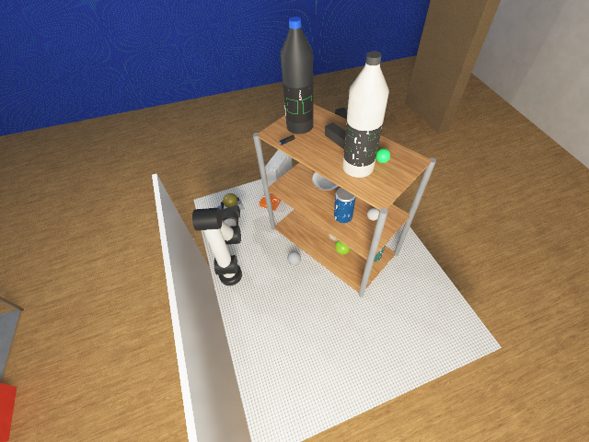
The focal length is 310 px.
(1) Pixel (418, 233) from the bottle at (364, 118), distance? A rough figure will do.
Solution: ~6 feet
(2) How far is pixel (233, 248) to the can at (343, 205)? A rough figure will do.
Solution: ~2 feet
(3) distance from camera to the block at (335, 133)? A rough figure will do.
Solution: ~3 feet
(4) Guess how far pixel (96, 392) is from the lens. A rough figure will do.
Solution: ~6 feet
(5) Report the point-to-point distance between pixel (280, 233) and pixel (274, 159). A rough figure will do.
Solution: ~1 foot
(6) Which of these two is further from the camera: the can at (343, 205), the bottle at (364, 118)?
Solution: the can
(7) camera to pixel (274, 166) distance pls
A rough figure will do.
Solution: ~5 feet
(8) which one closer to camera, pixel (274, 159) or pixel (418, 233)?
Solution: pixel (274, 159)
